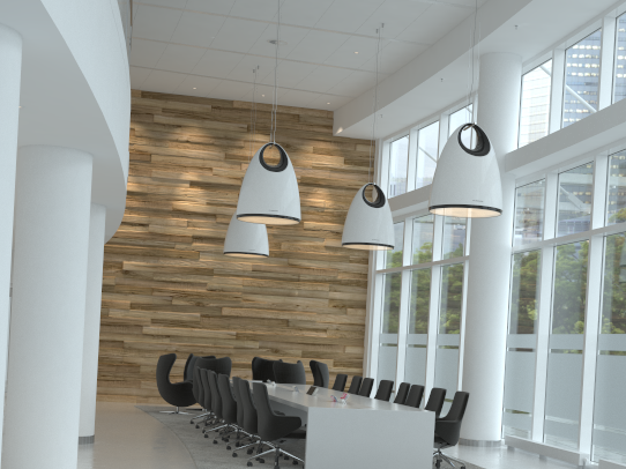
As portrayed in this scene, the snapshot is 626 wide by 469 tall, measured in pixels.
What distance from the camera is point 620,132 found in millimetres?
12859

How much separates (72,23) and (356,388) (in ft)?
36.3

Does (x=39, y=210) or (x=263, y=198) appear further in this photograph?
(x=263, y=198)

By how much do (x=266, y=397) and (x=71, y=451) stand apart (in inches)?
102

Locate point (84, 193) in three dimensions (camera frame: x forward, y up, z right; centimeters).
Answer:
(969, 37, -211)

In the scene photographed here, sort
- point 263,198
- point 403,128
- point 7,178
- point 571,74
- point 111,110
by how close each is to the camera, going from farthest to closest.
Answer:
point 403,128, point 571,74, point 263,198, point 111,110, point 7,178

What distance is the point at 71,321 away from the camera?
9.48 meters

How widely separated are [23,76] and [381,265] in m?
16.4

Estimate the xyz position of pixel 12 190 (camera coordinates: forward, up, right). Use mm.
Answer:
(5985, 244, -1713)

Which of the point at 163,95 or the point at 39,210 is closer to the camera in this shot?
the point at 39,210

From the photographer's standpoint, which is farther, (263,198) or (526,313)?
(526,313)

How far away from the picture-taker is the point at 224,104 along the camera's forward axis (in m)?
23.0

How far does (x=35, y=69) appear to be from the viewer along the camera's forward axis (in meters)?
6.87

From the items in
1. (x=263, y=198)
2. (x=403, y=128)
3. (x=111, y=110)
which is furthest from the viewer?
(x=403, y=128)

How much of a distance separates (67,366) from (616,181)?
7.78 meters

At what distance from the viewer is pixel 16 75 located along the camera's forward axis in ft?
19.8

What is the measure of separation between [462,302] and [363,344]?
5112 mm

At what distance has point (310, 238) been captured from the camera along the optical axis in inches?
907

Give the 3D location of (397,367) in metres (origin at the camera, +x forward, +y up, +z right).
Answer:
(21.23, -2.78, 1.77)

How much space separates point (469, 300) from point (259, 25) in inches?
229

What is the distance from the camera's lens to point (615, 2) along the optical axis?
13.8 m

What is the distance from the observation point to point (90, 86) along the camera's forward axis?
727 centimetres

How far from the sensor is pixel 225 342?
884 inches
